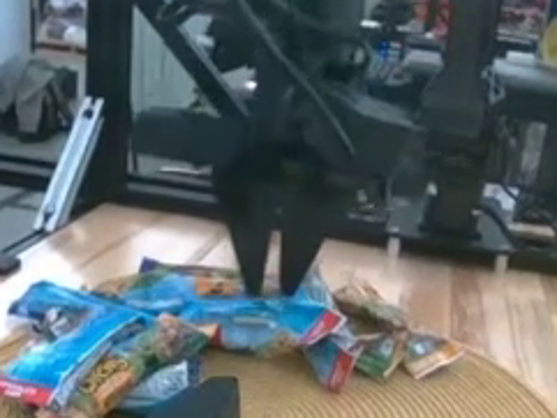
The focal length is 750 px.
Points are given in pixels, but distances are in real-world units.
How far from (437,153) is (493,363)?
0.249 metres

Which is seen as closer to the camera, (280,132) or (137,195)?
(280,132)

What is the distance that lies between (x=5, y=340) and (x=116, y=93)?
275mm

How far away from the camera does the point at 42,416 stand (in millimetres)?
365

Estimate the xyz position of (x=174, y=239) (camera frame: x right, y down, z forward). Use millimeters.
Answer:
(-94, 29, 702)

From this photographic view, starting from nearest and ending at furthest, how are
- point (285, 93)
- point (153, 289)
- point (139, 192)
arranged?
point (285, 93)
point (153, 289)
point (139, 192)

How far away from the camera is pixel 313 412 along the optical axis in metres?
0.436

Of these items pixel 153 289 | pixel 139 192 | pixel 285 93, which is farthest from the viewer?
pixel 139 192

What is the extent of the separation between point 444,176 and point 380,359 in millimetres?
280

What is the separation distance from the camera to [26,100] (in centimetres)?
422.2

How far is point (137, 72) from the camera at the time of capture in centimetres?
69.0

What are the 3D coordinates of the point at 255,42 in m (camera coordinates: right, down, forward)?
(-0.011, -0.086, 0.406)

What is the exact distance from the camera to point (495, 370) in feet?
1.676

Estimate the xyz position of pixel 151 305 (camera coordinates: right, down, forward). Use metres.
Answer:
(-0.081, 0.063, 0.490)

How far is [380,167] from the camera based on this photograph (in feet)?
1.407

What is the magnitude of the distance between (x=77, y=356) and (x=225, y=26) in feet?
0.626

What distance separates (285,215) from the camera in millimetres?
464

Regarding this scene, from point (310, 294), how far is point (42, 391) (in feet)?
0.659

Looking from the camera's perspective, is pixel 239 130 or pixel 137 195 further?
pixel 137 195

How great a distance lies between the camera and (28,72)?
14.169 ft

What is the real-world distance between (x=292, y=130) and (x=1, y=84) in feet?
13.714

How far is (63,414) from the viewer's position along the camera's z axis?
0.368 m
